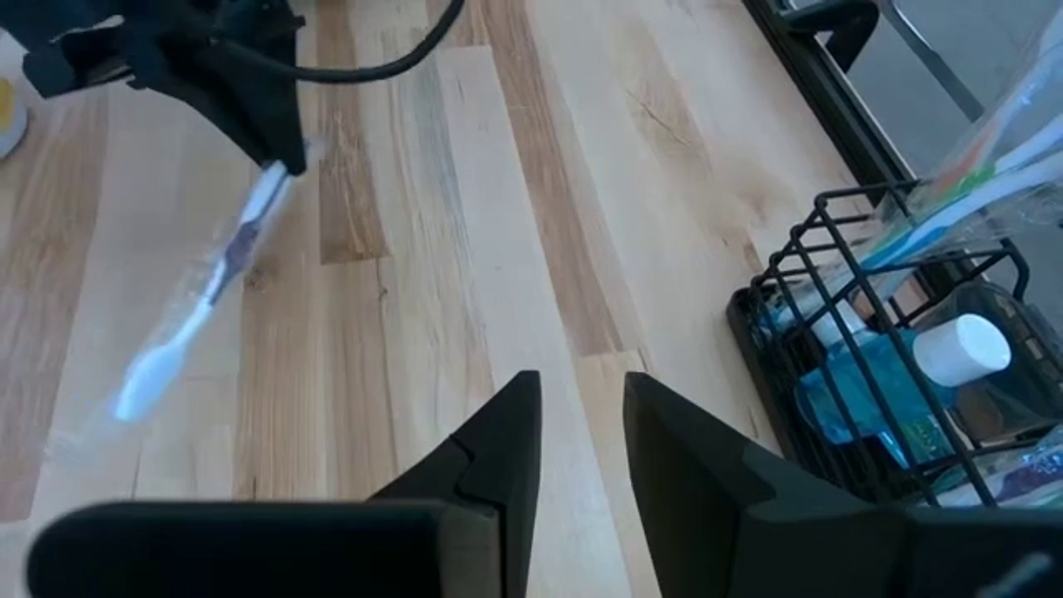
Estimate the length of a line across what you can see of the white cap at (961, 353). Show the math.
Physical span ≈ 2.2 cm
Endpoints: (948, 322), (973, 380)
Span in pixels = √((973 − 948)² + (380 − 322)²) = 63 px
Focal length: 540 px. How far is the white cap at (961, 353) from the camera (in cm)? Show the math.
Depth = focal length × physical span ÷ span in pixels = 540 × 2.2 ÷ 63 = 18.9 cm
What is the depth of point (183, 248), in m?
0.317
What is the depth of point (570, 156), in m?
0.367
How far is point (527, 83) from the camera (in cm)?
40.0
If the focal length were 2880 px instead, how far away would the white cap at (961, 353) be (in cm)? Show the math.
Depth = focal length × physical span ÷ span in pixels = 2880 × 2.2 ÷ 63 = 100.6 cm
